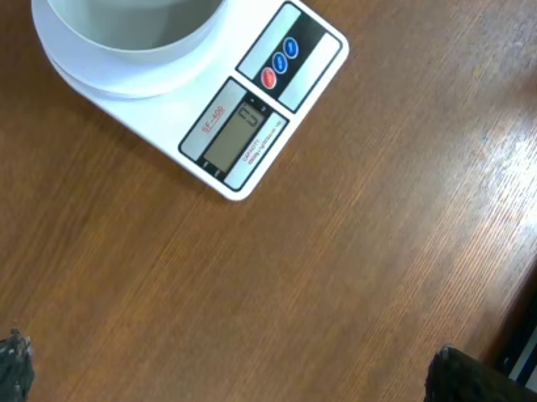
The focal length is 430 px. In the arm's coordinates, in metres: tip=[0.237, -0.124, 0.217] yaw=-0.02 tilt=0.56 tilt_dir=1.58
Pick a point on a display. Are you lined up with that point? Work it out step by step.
Display: pixel (240, 128)
Where the gripper would land: (241, 291)
Error right in the picture ≈ -0.001 m
Error up in the picture ≈ 0.120 m
Picture right, in the arm's axes = (cos(yaw), sin(yaw)) = (cos(-0.02), sin(-0.02)) = (1.000, -0.020)
Picture up, in the arm's axes = (-sin(yaw), cos(yaw)) = (0.020, 1.000)
Move = error right × picture right + error up × picture up = -0.001 × (1.000, -0.020) + 0.120 × (0.020, 1.000) = (0.001, 0.120) m
Goal = tip + move = (0.237, -0.124) + (0.001, 0.120) = (0.238, -0.004) m
Distance to move = √(0.001² + 0.120²) = 0.120 m
Lined up (within 0.02 m)? 0.120 ≥ 0.02, so no
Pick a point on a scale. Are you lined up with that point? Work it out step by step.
Scale: pixel (216, 105)
Where the gripper would land: (241, 291)
Error right in the picture ≈ -0.019 m
Error up in the picture ≈ 0.137 m
Picture right, in the arm's axes = (cos(yaw), sin(yaw)) = (cos(-0.02), sin(-0.02)) = (1.000, -0.020)
Picture up, in the arm's axes = (-sin(yaw), cos(yaw)) = (0.020, 1.000)
Move = error right × picture right + error up × picture up = -0.019 × (1.000, -0.020) + 0.137 × (0.020, 1.000) = (-0.016, 0.137) m
Goal = tip + move = (0.237, -0.124) + (-0.016, 0.137) = (0.221, 0.013) m
Distance to move = √((-0.016)² + 0.137²) = 0.138 m
Lined up (within 0.02 m)? 0.138 ≥ 0.02, so no
